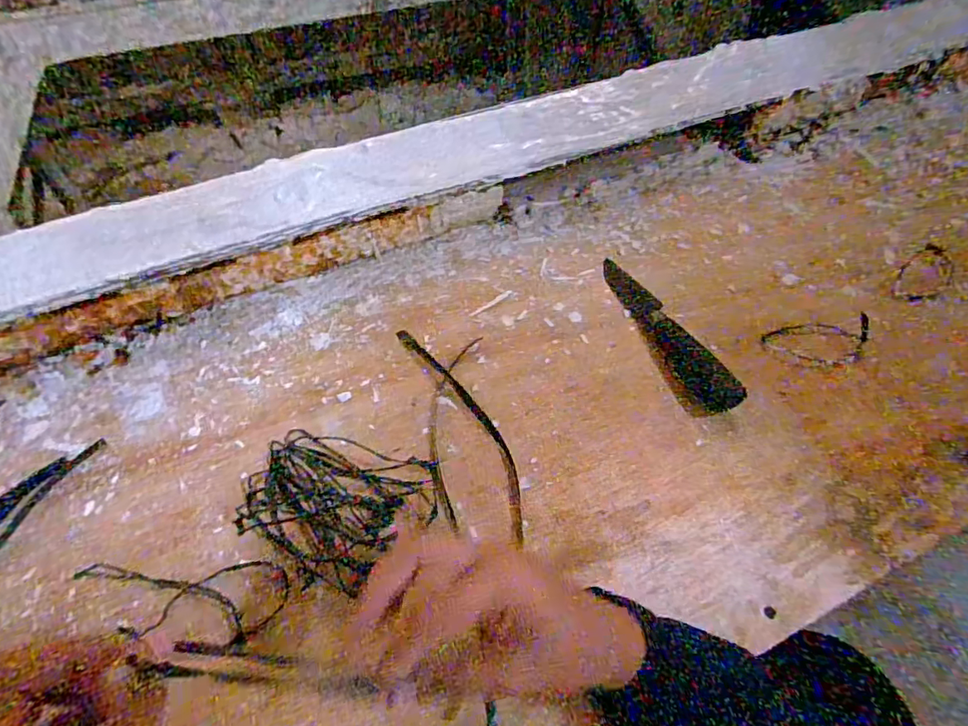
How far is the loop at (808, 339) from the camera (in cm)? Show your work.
Opposite edges: (759, 341), (870, 322)
Physical size parallel to the image plane ≈ 10.2 cm
Size in the image = √((870 − 759)² + (341 − 322)²) = 113 px
Focal length ≈ 530 px
Distance = focal length × physical size / size in the image = 530 × 10.2 / 113 = 47.8 cm
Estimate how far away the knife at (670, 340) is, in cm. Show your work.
Opposite edges: (602, 266), (740, 404)
Physical size parallel to the image plane ≈ 18.1 cm
Size in the image = √((740 − 602)² + (404 − 266)²) = 195 px
Distance = focal length × physical size / size in the image = 530 × 18.1 / 195 = 49.2 cm
